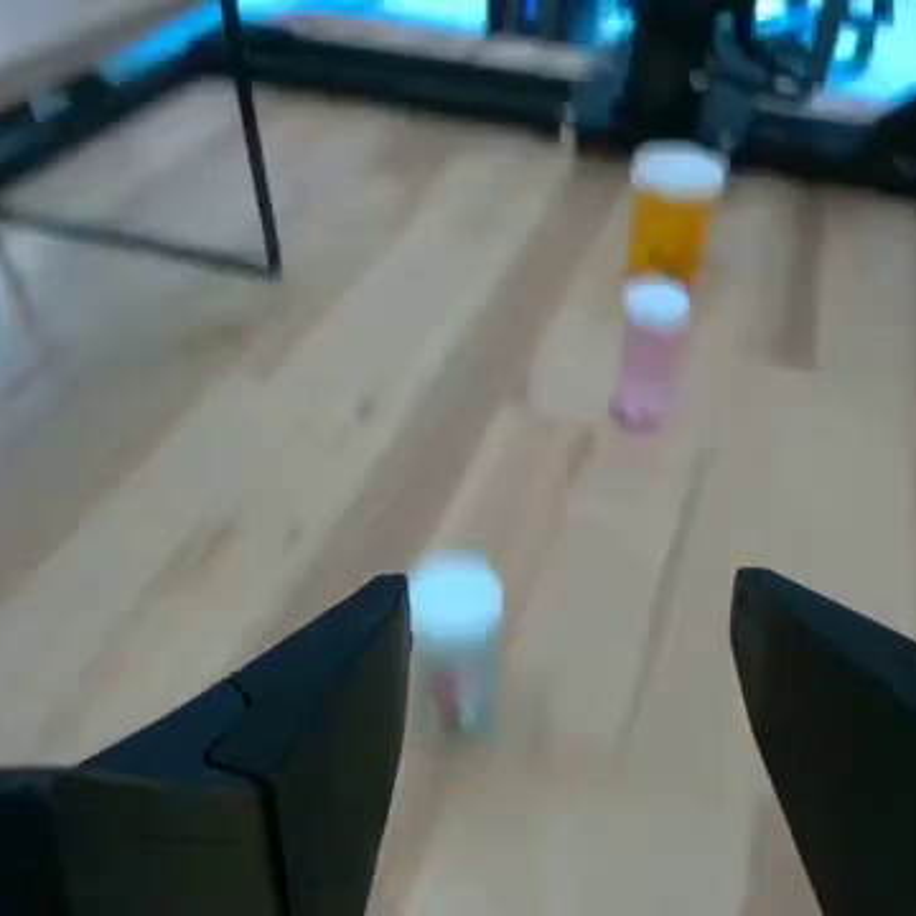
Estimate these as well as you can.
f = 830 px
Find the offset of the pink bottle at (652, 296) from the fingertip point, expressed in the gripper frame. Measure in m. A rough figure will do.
0.05m right, 0.01m up, 0.24m forward
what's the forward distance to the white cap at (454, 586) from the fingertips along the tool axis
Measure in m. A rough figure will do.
0.11m
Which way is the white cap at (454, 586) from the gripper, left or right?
left
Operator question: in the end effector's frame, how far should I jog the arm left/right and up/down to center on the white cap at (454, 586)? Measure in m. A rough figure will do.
0.02m left, 0.05m down
